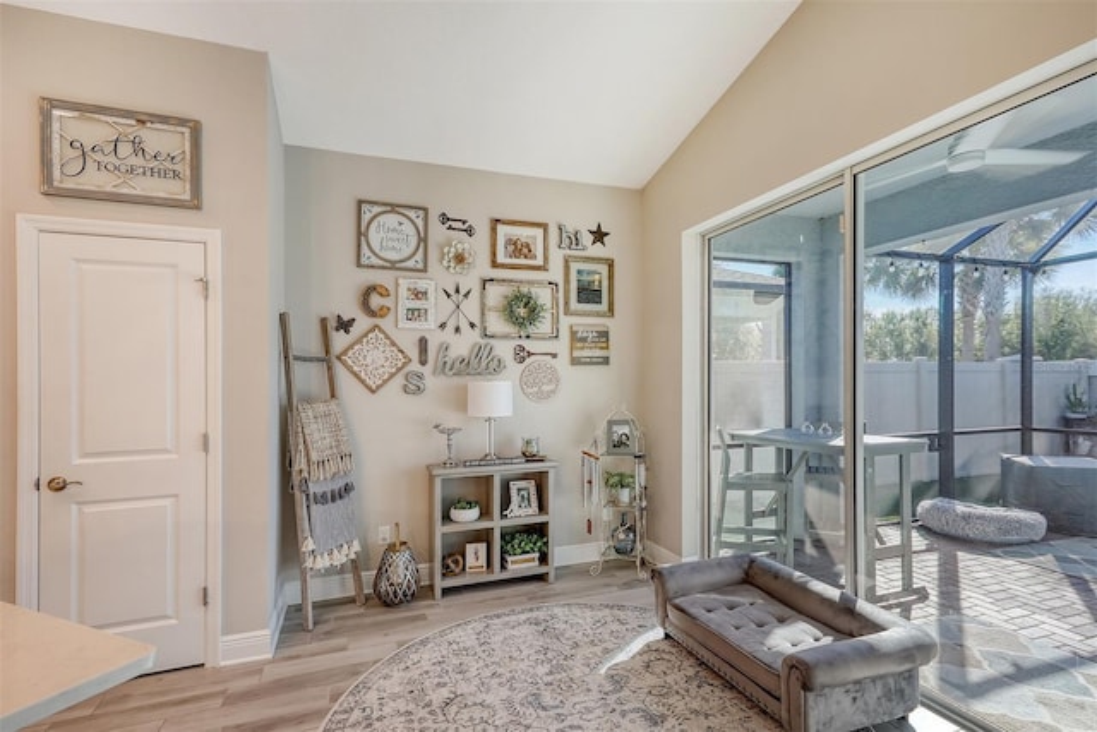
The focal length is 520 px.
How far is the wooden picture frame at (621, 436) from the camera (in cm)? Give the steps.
Edge pixels: (621, 418), (621, 454)
True size: about 27.0 cm
Apparent size = 454 - 418 = 36 px
Depth = focal length * true size / apparent size = 520 * 27.0 / 36 = 390.0 cm
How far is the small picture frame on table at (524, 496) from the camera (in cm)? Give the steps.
Edge pixels: (522, 479), (522, 517)
True size: about 26.2 cm
Apparent size = 517 - 479 = 38 px
Depth = focal length * true size / apparent size = 520 * 26.2 / 38 = 358.5 cm
